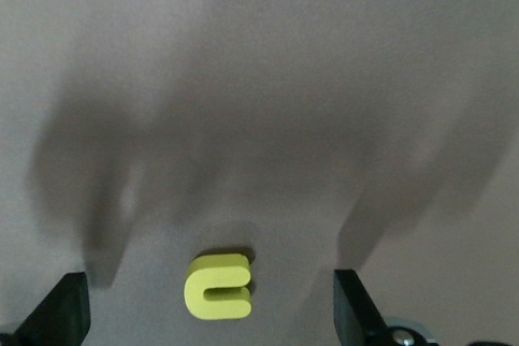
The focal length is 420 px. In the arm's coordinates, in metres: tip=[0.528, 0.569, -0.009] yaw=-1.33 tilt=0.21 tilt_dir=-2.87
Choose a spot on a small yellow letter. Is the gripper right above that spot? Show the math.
Small yellow letter: pixel (217, 294)
Going straight down, the gripper lands at: (212, 276)
Offset right in the picture ≈ 0.002 m
Offset up in the picture ≈ 0.001 m
Picture right, in the arm's axes = (cos(yaw), sin(yaw)) = (cos(-1.33), sin(-1.33)) = (0.238, -0.971)
Picture up, in the arm's axes = (-sin(yaw), cos(yaw)) = (0.971, 0.238)
Move = offset right × picture right + offset up × picture up = 0.002 × (0.238, -0.971) + 0.001 × (0.971, 0.238) = (0.001, -0.002) m
Goal = tip + move = (0.528, 0.569) + (0.001, -0.002) = (0.529, 0.567) m
Length of the move = √(0.001² + (-0.002)²) = 0.002 m
Lined up (within 0.02 m)? 0.002 < 0.02, so yes
